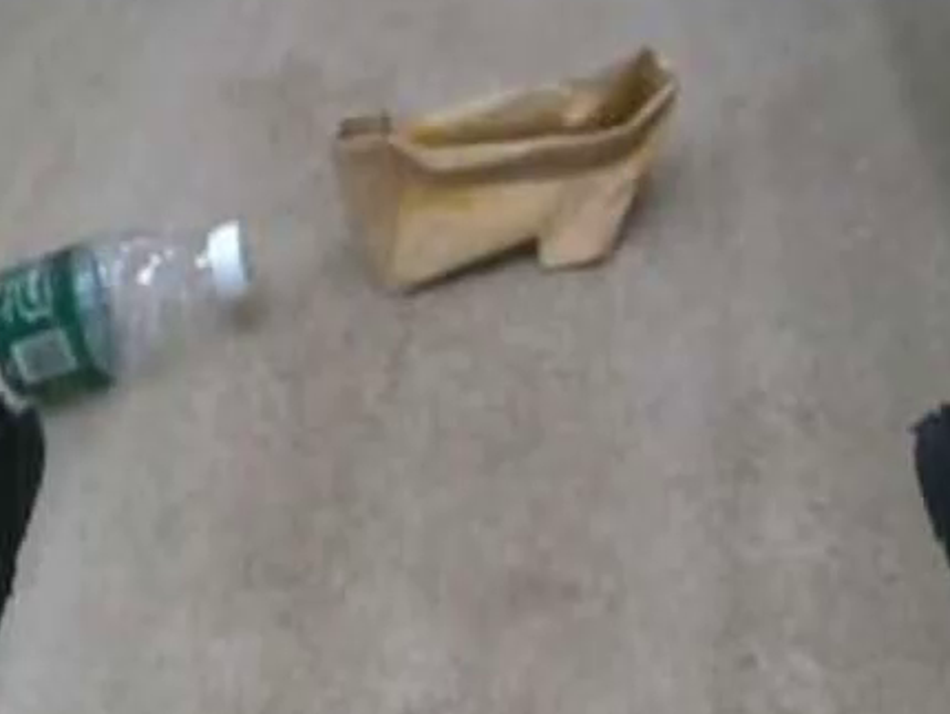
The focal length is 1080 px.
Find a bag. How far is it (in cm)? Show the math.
Position in the image: (504, 180)
Opposite edges: (349, 219), (656, 147)
Size in pixels = √((656 - 349)² + (219 - 147)²) = 315 px
True size ≈ 17.1 cm
Depth = focal length × true size / size in pixels = 1080 × 17.1 / 315 = 58.6 cm
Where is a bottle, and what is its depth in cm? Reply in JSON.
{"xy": [96, 310], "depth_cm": 61.6}
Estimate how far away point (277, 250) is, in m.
0.674
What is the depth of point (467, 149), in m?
0.593
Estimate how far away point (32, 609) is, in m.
0.555
